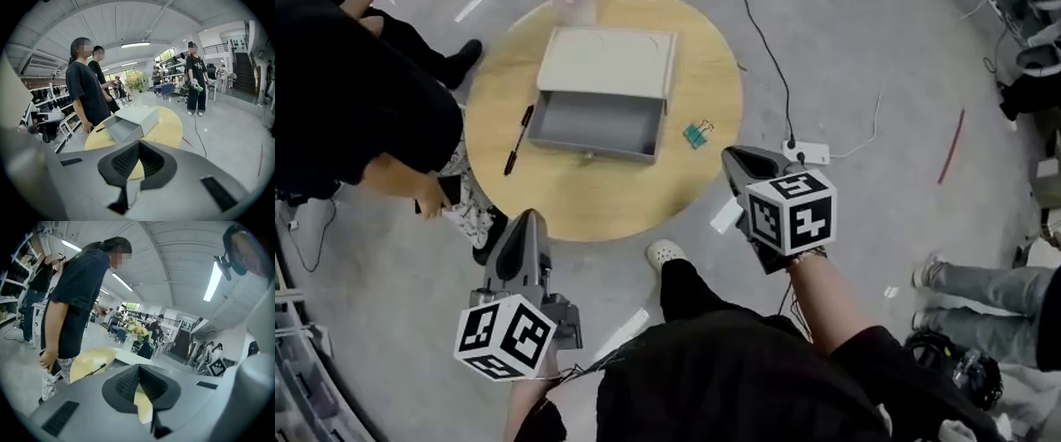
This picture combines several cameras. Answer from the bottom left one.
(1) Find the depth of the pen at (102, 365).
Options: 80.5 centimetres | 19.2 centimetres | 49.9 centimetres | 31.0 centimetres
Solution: 31.0 centimetres
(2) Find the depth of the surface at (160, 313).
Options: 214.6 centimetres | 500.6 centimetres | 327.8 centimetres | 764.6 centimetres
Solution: 327.8 centimetres
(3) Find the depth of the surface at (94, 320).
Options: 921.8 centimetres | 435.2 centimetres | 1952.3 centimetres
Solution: 435.2 centimetres
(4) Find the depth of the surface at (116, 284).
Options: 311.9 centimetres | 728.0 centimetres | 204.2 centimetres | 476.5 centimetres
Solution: 311.9 centimetres
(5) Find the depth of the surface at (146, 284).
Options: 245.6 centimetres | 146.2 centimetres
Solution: 245.6 centimetres
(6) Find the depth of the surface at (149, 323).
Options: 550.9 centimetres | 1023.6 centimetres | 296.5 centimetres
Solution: 296.5 centimetres
